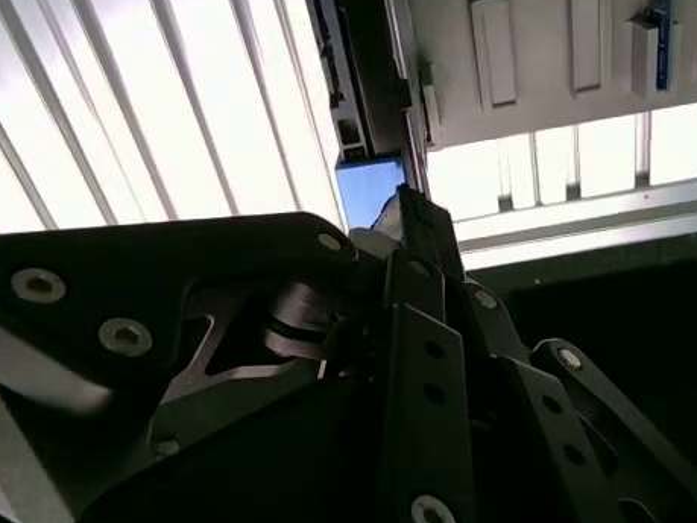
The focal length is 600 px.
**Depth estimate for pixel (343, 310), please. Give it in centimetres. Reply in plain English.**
It's roughly 11.7 cm from the lens.

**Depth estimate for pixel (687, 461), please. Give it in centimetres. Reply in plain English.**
It's roughly 10.3 cm from the lens.

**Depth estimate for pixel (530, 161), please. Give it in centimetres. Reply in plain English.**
It's roughly 34.0 cm from the lens.

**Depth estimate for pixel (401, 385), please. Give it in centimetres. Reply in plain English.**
It's roughly 8.5 cm from the lens.

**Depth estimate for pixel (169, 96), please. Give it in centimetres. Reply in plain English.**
It's roughly 33.4 cm from the lens.

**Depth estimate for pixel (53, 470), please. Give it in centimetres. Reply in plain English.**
It's roughly 7.1 cm from the lens.

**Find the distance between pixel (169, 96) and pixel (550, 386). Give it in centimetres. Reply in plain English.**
29.2 cm or so.

